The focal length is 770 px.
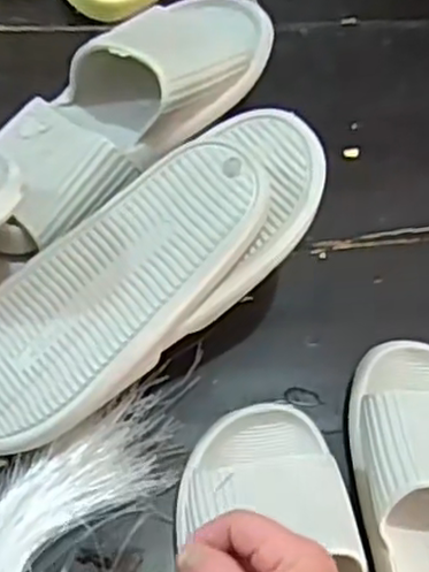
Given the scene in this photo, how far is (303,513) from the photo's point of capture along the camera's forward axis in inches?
18.02

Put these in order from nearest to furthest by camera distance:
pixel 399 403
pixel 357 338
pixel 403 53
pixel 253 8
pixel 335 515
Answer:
pixel 335 515, pixel 399 403, pixel 357 338, pixel 253 8, pixel 403 53

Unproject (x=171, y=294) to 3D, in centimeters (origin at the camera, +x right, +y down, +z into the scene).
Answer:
(-2.7, 0.6, 48.7)

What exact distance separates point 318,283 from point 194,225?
0.151 meters

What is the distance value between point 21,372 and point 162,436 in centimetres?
10.6

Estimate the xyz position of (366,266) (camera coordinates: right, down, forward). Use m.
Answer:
(0.118, -0.013, 0.621)

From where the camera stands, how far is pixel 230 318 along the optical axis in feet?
1.922

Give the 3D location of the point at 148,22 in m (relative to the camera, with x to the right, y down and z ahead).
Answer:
(-0.052, -0.199, 0.640)

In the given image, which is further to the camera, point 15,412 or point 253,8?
point 253,8

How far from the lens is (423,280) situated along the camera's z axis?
2.024 ft

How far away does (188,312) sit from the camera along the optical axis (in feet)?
1.626

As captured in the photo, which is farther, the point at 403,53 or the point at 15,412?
the point at 403,53

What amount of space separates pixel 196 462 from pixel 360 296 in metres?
0.197

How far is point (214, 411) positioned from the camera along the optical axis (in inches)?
21.38

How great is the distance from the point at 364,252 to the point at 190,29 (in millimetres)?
218

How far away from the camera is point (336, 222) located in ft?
2.178

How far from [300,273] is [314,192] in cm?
10.1

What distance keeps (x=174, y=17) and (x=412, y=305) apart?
0.290 m

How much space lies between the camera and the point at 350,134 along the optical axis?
27.45 inches

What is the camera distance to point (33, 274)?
0.516 m

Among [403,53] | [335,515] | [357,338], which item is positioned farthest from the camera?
[403,53]

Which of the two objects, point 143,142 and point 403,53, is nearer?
point 143,142

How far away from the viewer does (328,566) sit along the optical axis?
36.4cm
